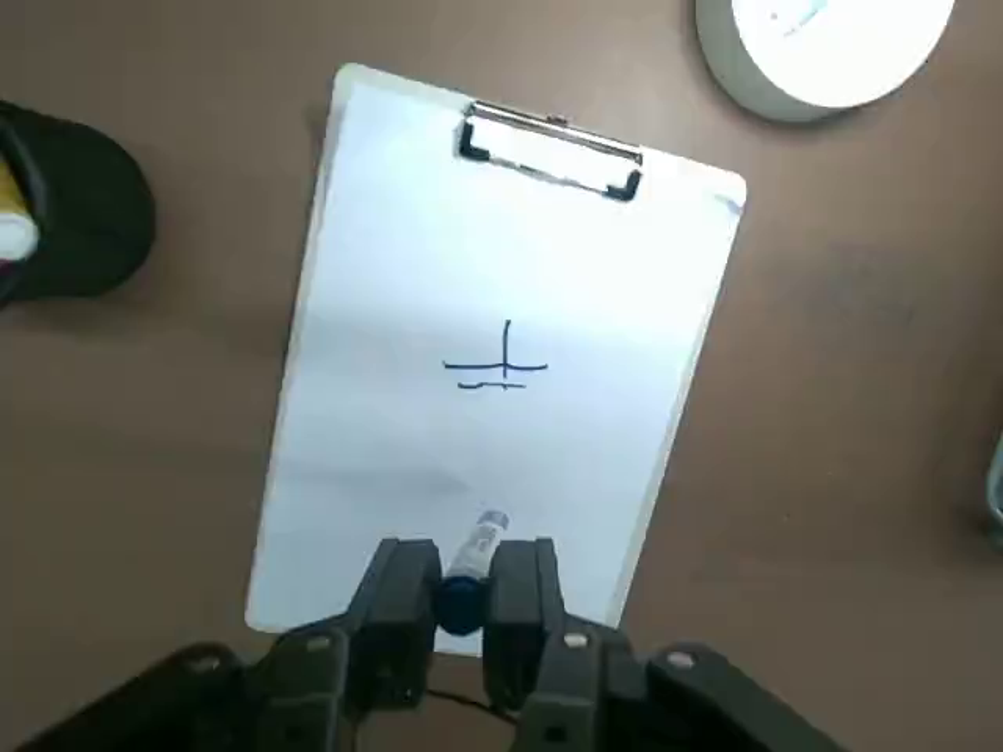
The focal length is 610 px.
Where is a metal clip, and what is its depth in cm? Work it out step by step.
Position in the image: (550, 148)
Edges: (460, 126), (639, 176)
Apparent span = √((639 − 460)² + (176 − 126)²) = 186 px
Actual span ≈ 9.5 cm
Distance = focal length × actual span ÷ apparent span = 610 × 9.5 ÷ 186 = 31.2 cm
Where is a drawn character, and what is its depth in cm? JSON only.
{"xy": [505, 364], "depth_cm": 33.2}
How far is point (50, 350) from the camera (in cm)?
30.1
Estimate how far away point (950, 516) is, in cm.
39.7
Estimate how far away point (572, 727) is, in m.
0.080
